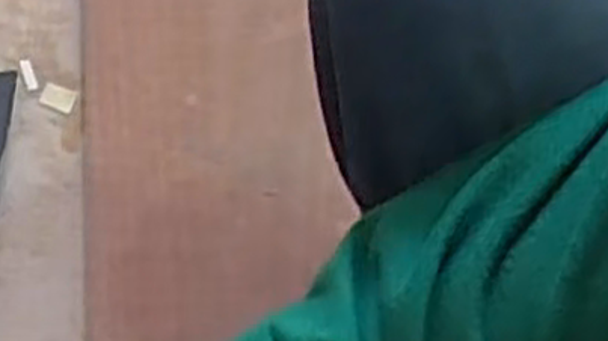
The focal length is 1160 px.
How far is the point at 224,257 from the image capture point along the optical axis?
2.359ft

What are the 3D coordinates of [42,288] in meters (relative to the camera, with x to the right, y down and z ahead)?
(-0.162, 0.074, 0.714)

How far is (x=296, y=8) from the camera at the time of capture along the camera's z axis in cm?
78.5

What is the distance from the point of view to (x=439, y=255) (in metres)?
0.349

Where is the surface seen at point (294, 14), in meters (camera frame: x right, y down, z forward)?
(-0.006, -0.105, 0.781)

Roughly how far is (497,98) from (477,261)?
0.056m

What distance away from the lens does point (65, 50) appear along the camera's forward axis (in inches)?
30.84

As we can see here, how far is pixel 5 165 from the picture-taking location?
74.0 cm

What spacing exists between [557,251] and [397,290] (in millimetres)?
56

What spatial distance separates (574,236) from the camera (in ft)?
1.014

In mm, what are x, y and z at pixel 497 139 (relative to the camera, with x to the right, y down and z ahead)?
(59, -10, 369)

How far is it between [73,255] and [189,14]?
0.590 ft

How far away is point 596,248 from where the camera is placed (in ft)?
0.993

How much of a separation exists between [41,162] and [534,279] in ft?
1.596

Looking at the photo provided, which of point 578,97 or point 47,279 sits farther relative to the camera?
point 47,279

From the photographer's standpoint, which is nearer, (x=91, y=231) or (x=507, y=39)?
(x=507, y=39)

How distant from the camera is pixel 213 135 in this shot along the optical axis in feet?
2.443

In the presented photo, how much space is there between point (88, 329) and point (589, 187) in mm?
456

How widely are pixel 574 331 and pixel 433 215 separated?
6.0 centimetres

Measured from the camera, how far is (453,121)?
0.372 meters
